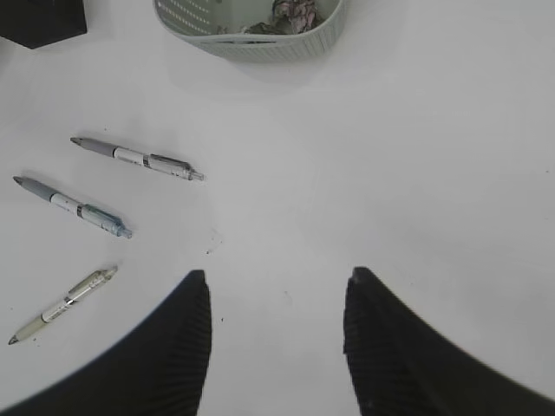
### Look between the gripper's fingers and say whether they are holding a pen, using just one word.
No

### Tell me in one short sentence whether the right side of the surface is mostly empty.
Yes, the right side of the surface is mostly empty.

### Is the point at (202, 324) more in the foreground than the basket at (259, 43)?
yes

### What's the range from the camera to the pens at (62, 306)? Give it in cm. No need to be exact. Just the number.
44

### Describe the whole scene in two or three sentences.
Three pens lie on the left side of a pale, mostly bare surface. A light container with something dark and crumpled inside is partly visible at the top, and a dark object sits in the top left corner. Two dark gripper fingers reach in from the bottom edge.

